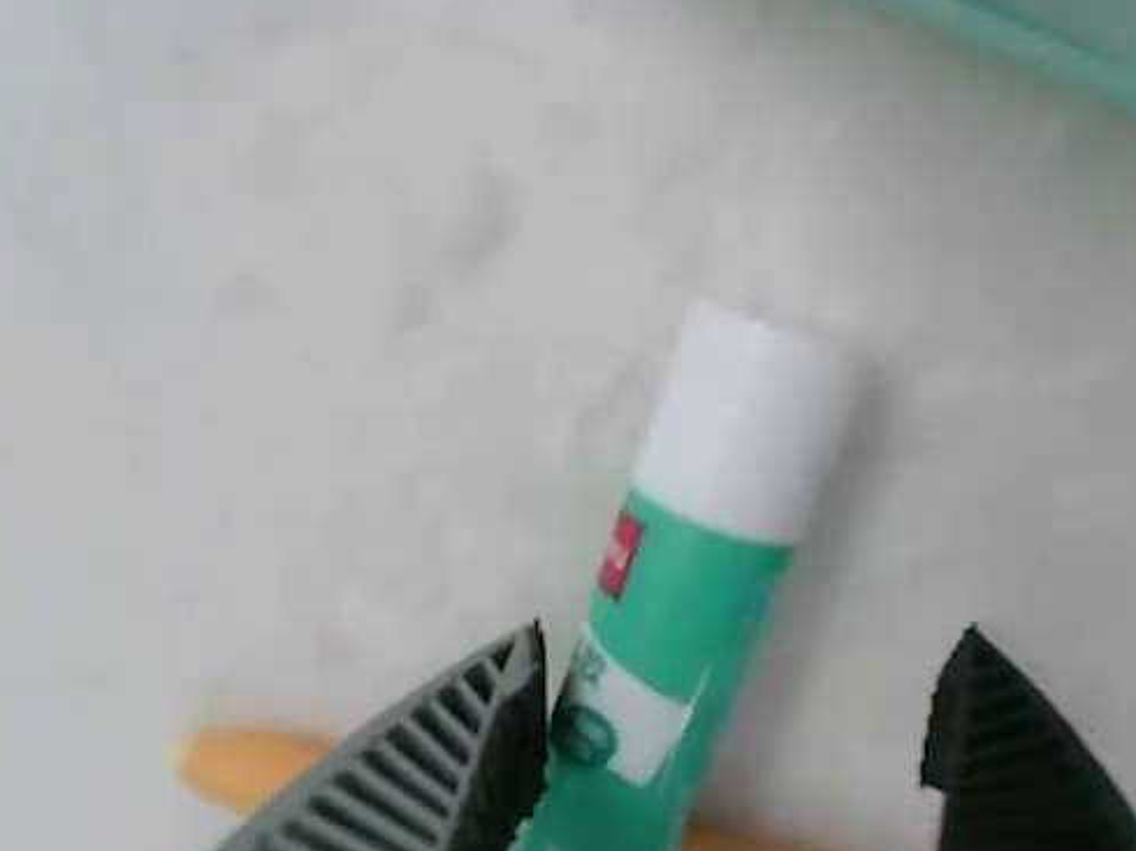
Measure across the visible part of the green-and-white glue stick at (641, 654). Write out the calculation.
Real size ≈ 2.1 cm
Opposite edges: (580, 633), (738, 688)
Apparent size = sqrt((738 - 580)^2 + (688 - 633)^2) = 167 px
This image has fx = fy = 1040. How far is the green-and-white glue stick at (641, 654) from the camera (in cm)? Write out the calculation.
Depth = focal length * real size / apparent size = 1040 * 2.1 / 167 = 13.1 cm
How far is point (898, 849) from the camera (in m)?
0.16
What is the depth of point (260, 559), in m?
0.15
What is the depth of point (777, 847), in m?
0.16
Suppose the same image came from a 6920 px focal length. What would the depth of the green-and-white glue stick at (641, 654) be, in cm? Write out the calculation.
Depth = focal length * real size / apparent size = 6920 * 2.1 / 167 = 87.0 cm
